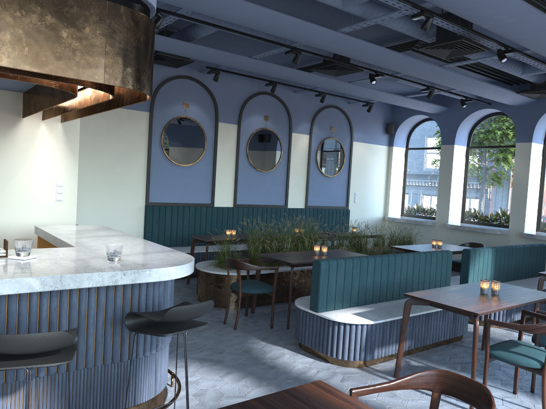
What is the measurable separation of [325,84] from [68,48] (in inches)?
234

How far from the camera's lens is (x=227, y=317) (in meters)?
5.69

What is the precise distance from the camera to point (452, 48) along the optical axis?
570cm

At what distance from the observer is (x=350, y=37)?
572cm

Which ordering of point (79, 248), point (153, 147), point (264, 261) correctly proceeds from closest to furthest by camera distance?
point (79, 248) < point (264, 261) < point (153, 147)

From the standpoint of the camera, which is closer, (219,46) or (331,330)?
(331,330)

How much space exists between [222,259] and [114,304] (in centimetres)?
353

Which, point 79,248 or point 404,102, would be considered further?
point 404,102

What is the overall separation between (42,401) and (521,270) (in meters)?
6.45

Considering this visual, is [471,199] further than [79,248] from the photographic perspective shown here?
Yes

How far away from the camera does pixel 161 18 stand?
5.17 m

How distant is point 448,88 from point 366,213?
3409mm

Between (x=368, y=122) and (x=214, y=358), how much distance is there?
7818mm

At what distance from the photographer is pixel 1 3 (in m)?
2.53

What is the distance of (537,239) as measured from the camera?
28.5ft

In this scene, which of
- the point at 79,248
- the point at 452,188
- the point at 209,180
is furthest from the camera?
the point at 452,188

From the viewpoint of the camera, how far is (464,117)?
9904 mm

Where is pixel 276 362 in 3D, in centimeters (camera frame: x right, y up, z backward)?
(4, -146, -436)

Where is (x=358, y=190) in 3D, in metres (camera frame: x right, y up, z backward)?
(1.96, 0.32, -10.88)

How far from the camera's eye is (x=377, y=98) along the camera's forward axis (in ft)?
29.8

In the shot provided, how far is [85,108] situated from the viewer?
468 centimetres

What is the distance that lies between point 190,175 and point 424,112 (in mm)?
5646

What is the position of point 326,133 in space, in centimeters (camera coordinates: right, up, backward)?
(115, 152, -1015)
